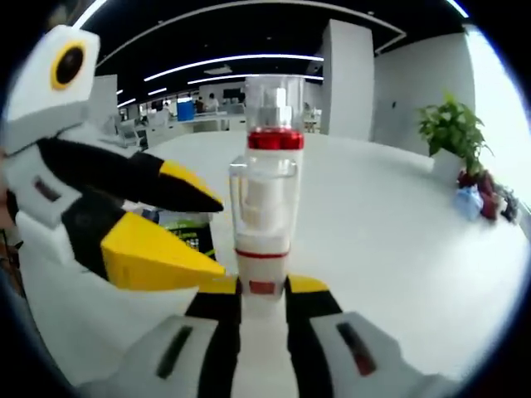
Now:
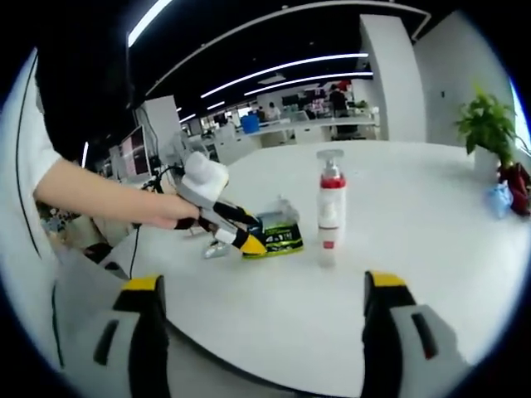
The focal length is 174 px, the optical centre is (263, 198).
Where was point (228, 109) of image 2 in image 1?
[168, 96]
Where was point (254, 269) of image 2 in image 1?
[136, 303]
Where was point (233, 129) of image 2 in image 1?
[167, 116]
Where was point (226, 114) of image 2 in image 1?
[165, 102]
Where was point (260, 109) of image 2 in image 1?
[199, 99]
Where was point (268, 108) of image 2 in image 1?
[207, 99]
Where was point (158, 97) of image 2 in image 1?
[102, 75]
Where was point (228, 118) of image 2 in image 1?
[165, 104]
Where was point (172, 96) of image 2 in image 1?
[115, 76]
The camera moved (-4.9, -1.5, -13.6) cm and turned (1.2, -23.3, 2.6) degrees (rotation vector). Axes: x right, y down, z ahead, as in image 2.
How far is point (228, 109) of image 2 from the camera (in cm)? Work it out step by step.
Same point in image 1: (168, 96)
Lens distortion: too large to triangulate
Depth by eye ≈ 514.6 cm
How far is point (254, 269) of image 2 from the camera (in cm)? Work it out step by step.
Same point in image 1: (136, 303)
Lens distortion: too large to triangulate
Depth by eye ≈ 28.3 cm
